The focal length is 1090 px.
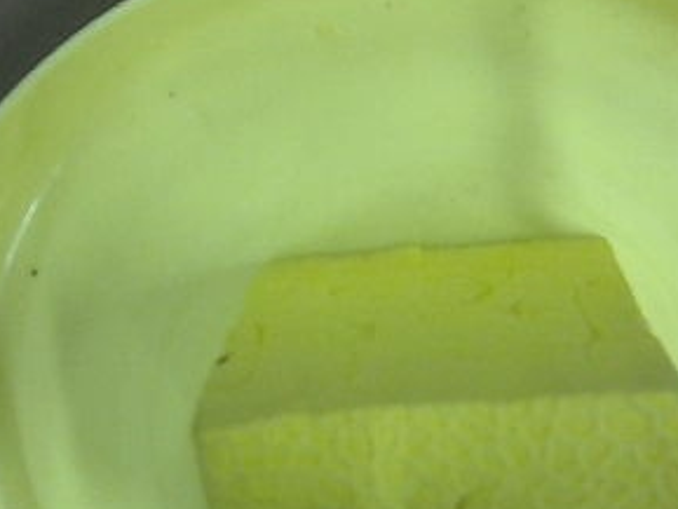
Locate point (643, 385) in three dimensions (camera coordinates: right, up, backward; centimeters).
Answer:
(3.9, -1.7, -14.0)

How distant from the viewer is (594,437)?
5.50 inches

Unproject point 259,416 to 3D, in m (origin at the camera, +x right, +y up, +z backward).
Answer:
(-0.010, -0.021, -0.144)

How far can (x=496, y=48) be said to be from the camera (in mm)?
180

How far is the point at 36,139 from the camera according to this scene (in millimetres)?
187

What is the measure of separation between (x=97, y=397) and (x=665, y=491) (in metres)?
0.109

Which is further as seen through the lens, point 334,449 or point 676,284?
point 676,284

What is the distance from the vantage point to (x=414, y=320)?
0.166 metres

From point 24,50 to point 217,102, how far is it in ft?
0.115

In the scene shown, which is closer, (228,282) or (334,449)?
(334,449)

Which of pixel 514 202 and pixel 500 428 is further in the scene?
pixel 514 202

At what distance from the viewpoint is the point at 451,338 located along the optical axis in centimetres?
15.9

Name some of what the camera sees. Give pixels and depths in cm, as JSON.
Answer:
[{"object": "round yellow plate", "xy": [428, 83], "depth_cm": 18.0}]

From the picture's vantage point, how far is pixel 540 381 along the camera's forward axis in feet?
0.474

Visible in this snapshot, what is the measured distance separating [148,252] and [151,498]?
50 millimetres

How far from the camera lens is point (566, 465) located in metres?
0.141

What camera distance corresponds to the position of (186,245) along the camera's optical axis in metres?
0.191

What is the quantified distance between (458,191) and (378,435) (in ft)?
0.186
